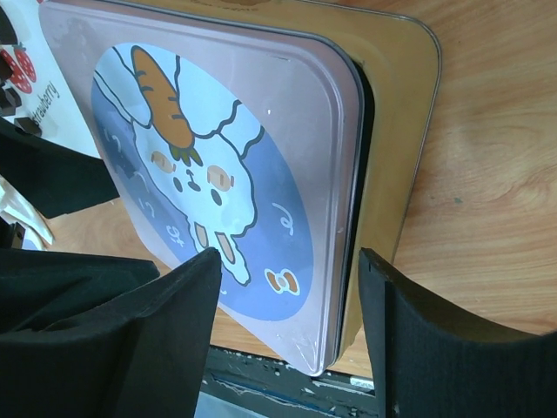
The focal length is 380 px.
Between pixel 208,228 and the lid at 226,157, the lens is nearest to the lid at 226,157.
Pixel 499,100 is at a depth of 145 millimeters.
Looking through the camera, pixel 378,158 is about 138 millimeters away.
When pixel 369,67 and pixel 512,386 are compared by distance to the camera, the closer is pixel 512,386.
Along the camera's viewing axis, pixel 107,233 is 530 millimeters out.
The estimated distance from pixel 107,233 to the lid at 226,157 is 425 millimeters.
